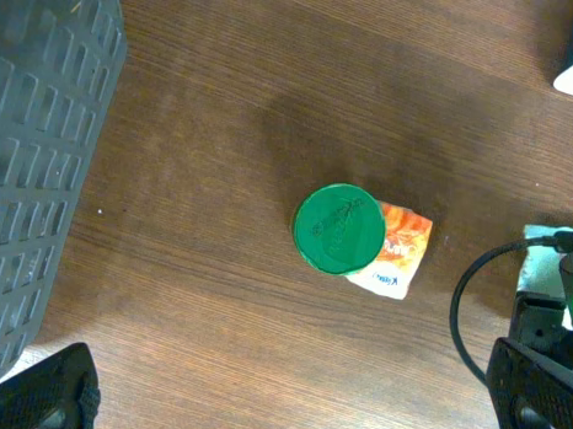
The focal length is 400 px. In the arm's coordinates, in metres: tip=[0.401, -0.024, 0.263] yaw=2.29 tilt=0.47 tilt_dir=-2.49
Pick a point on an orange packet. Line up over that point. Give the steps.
Orange packet: pixel (385, 277)
Going straight down, the gripper lands at: (282, 262)
Gap right in the picture ≈ 0.087 m
Gap up in the picture ≈ -0.008 m
Picture right, in the arm's axes = (cos(yaw), sin(yaw)) = (cos(2.29), sin(2.29)) = (-0.659, 0.752)
Picture up, in the arm's axes = (-sin(yaw), cos(yaw)) = (-0.752, -0.659)
Move = gap right * picture right + gap up * picture up = 0.087 * (-0.659, 0.752) + (-0.008) * (-0.752, -0.659) = (-0.051, 0.071) m
New position = tip + move = (0.401, -0.024) + (-0.051, 0.071) = (0.350, 0.047) m
Length of the move = sqrt((-0.051)^2 + 0.071^2) = 0.087 m
Lined up already (within 0.02 m)? 0.087 >= 0.02, so no
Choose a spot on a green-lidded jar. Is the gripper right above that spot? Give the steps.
Green-lidded jar: pixel (338, 228)
Going straight down, the gripper lands at: (282, 262)
Gap right in the picture ≈ 0.038 m
Gap up in the picture ≈ 0.033 m
Picture right, in the arm's axes = (cos(yaw), sin(yaw)) = (cos(2.29), sin(2.29)) = (-0.659, 0.752)
Picture up, in the arm's axes = (-sin(yaw), cos(yaw)) = (-0.752, -0.659)
Move = gap right * picture right + gap up * picture up = 0.038 * (-0.659, 0.752) + 0.033 * (-0.752, -0.659) = (-0.050, 0.007) m
New position = tip + move = (0.401, -0.024) + (-0.050, 0.007) = (0.351, -0.017) m
Length of the move = sqrt((-0.050)^2 + 0.007^2) = 0.050 m
Lined up (within 0.02 m)? 0.050 >= 0.02, so no
